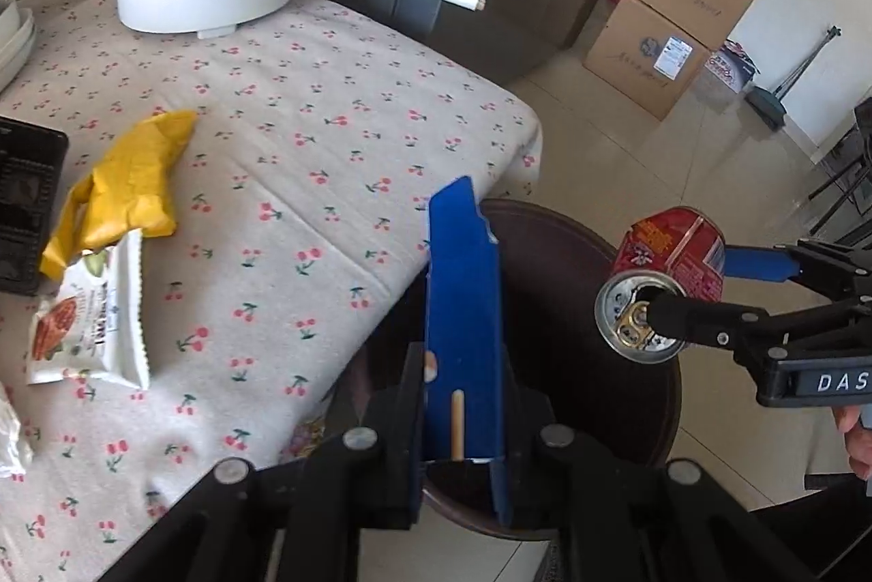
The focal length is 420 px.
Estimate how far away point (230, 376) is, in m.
0.174
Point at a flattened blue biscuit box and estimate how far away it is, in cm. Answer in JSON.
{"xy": [465, 329], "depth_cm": 10.3}
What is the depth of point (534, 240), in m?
0.370
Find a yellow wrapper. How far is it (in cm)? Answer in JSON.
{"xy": [127, 185], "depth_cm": 18.7}
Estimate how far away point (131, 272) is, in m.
0.158
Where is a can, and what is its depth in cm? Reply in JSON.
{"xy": [666, 281], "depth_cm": 16.5}
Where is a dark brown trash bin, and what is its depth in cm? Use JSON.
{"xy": [562, 260], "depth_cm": 37.7}
